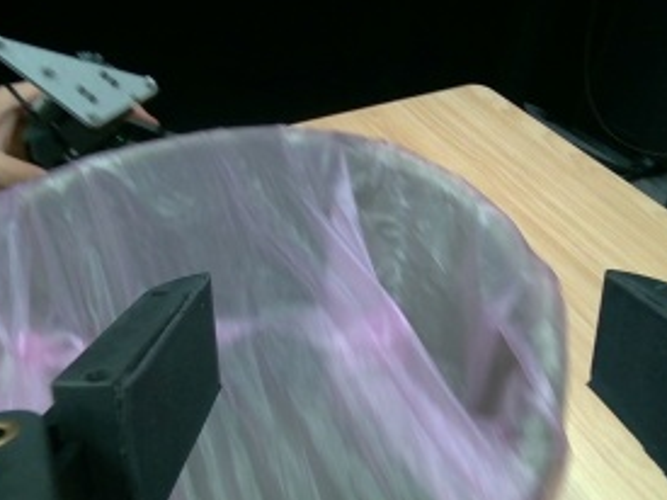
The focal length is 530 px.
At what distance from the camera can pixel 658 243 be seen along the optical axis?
1.609 ft

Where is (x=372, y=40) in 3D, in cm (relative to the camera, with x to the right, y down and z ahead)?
(10.6, -55.8, 141.4)

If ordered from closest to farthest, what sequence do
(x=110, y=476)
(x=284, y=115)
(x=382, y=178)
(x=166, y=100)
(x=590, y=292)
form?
1. (x=110, y=476)
2. (x=382, y=178)
3. (x=590, y=292)
4. (x=166, y=100)
5. (x=284, y=115)

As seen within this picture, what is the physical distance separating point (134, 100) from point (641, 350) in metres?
0.344

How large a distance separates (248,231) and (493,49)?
160.6 cm

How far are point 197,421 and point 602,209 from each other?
535 mm

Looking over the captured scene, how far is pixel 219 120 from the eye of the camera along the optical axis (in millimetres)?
1362

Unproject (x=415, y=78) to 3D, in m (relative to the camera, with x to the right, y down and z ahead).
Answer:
(0.246, -0.506, 1.563)

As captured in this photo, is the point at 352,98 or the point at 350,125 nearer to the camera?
the point at 350,125

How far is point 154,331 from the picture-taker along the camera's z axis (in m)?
0.078

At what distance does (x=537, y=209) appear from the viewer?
527 mm

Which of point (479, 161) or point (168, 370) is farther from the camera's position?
point (479, 161)

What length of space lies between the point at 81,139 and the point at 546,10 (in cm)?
149.0

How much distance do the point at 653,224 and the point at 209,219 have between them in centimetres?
46.2

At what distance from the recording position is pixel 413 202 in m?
0.223

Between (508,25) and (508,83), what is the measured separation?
16.7 cm

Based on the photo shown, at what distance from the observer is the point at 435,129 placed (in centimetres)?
64.0

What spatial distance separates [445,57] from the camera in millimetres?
1558

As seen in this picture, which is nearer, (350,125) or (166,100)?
(350,125)

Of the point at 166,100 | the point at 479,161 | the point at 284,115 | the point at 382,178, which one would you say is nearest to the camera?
the point at 382,178

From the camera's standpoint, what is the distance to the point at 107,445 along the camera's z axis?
0.065m

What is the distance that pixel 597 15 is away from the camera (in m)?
1.468

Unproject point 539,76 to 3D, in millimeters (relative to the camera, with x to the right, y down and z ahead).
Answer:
(645, -541, 1624)
